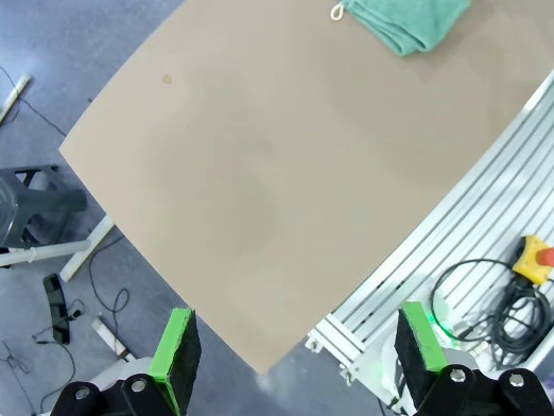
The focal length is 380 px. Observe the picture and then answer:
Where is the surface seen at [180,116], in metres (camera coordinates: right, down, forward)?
(-0.172, -0.163, 0.662)

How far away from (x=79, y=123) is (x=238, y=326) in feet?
1.650

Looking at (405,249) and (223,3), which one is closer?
(223,3)

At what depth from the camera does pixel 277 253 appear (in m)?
0.634

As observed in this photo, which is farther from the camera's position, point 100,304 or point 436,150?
point 100,304

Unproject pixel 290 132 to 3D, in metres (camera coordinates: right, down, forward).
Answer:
(0.021, -0.126, 0.633)

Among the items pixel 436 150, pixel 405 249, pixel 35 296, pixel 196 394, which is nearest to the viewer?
pixel 436 150

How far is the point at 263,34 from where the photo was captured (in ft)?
2.101

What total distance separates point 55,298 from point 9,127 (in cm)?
98.6

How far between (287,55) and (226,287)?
412 mm

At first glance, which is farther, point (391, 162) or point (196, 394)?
point (196, 394)

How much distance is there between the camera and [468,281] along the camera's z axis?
2.339 ft

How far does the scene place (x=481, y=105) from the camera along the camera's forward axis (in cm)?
58.3

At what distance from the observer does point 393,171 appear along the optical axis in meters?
0.607

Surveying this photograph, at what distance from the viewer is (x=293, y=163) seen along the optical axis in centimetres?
63.2

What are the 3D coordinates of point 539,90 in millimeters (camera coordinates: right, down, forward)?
(579, -265, 688)

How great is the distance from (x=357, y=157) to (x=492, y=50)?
0.329 meters

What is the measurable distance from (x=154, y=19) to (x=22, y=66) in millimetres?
884

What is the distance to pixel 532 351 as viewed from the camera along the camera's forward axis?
67.2 cm

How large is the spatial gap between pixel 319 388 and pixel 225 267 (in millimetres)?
1147

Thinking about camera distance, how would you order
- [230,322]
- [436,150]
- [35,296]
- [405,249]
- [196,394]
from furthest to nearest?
[35,296] > [196,394] > [405,249] > [230,322] > [436,150]

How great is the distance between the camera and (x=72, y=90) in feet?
5.570

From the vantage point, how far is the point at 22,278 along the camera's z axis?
5.735ft
